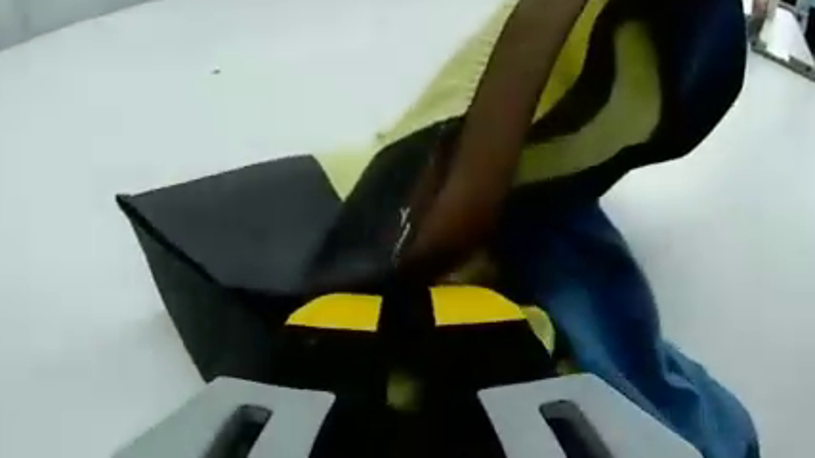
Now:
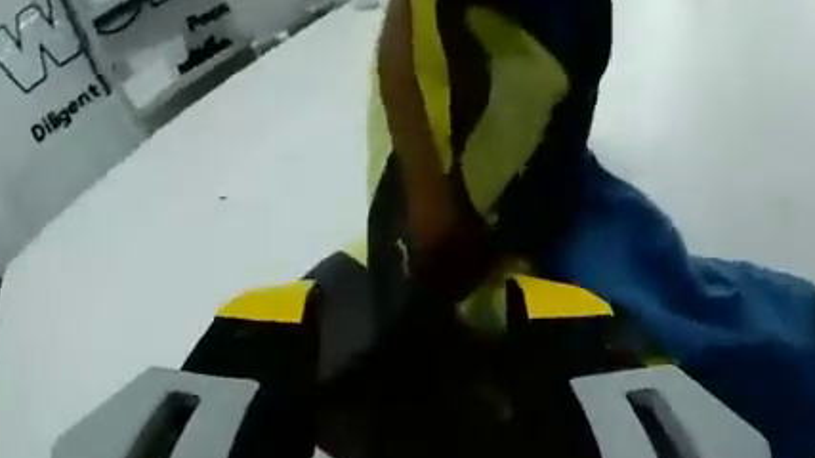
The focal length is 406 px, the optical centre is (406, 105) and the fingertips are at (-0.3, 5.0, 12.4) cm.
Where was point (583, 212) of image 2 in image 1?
[562, 240]
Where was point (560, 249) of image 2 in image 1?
[533, 266]
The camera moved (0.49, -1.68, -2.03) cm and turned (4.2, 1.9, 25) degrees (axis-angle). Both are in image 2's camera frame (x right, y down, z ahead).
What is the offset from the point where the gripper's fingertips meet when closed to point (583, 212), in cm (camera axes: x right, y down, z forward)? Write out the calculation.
Same point in image 1: (562, 240)
Lens distortion: too large to triangulate
Depth by eye: about 17.3 cm
Right of the camera: about 8.3 cm
Down from the camera: about 5.1 cm
From the fingertips = (right, down, depth) - fingertips = (8.3, 5.1, 17.3) - (-0.3, 5.0, 12.4) = (8.6, 0.1, 4.9) cm
Would the fingertips close on that exact spot? no
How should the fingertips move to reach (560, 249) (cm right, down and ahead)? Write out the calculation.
Same point in image 1: (533, 266)
Lens distortion: too large to triangulate
Depth by eye: about 16.1 cm
Right of the camera: about 6.8 cm
Down from the camera: about 6.3 cm
From the fingertips = (right, down, depth) - fingertips = (6.8, 6.3, 16.1) - (-0.3, 5.0, 12.4) = (7.1, 1.3, 3.7) cm
Would the fingertips close on that exact spot? no
